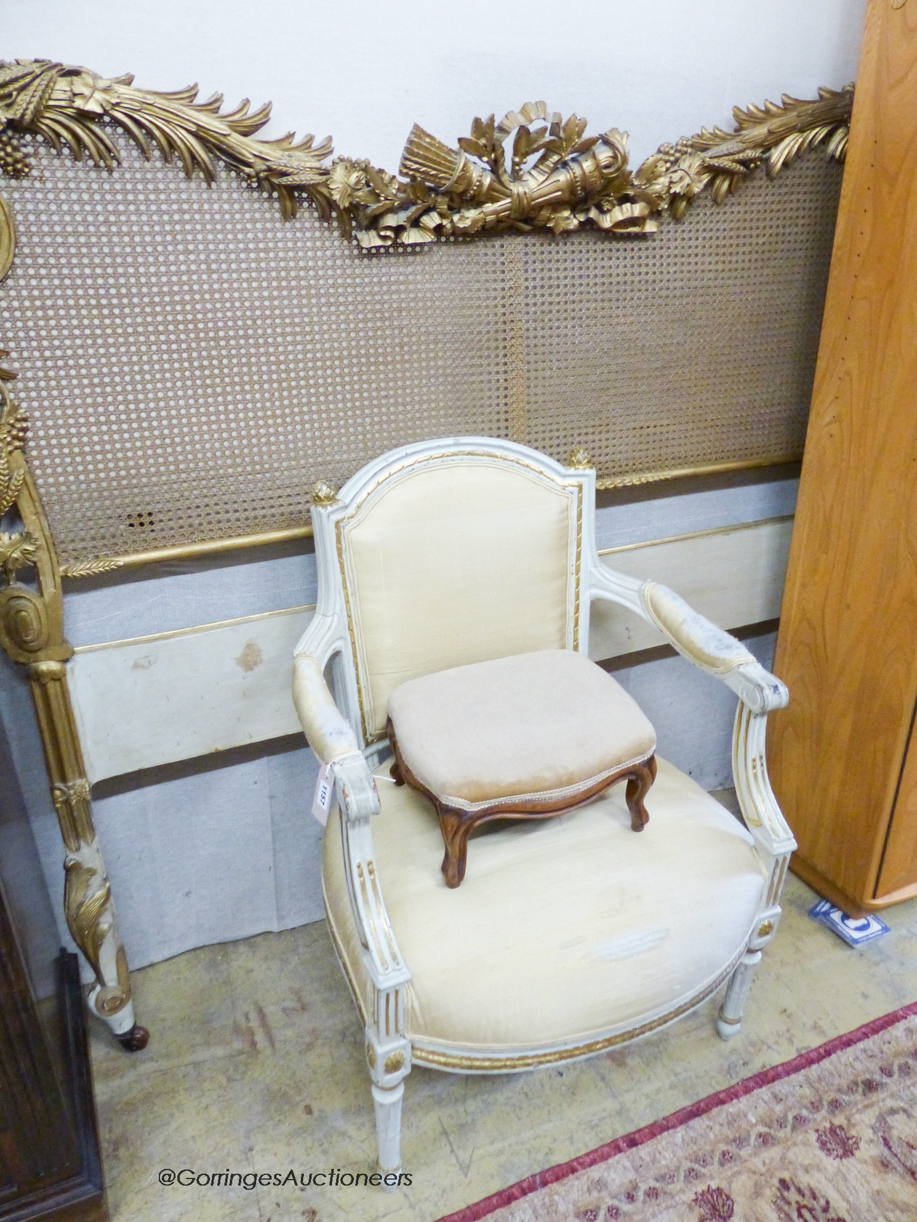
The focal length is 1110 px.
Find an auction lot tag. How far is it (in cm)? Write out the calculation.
Location: (849, 924)
Edge pixels: (808, 910), (883, 936)
Size in the image = sqrt((883 - 808)**2 + (936 - 910)**2) = 79 px
Actual size ~ 13.1 cm
Depth = focal length * actual size / size in the image = 1110 * 13.1 / 79 = 184.1 cm
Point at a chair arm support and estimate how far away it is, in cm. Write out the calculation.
Location: (354, 817)
Edge pixels: (306, 653), (394, 987)
Size in the image = sqrt((394 - 306)**2 + (987 - 653)**2) = 345 px
Actual size ~ 40.0 cm
Depth = focal length * actual size / size in the image = 1110 * 40.0 / 345 = 128.7 cm
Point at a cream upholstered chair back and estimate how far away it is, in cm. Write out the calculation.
Location: (450, 565)
Edge pixels: (335, 672), (592, 472)
Size in the image = sqrt((592 - 335)**2 + (672 - 472)**2) = 326 px
Actual size ~ 45.8 cm
Depth = focal length * actual size / size in the image = 1110 * 45.8 / 326 = 155.9 cm
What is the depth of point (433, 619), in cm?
156.0
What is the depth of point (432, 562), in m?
1.54
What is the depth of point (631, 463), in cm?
178.4
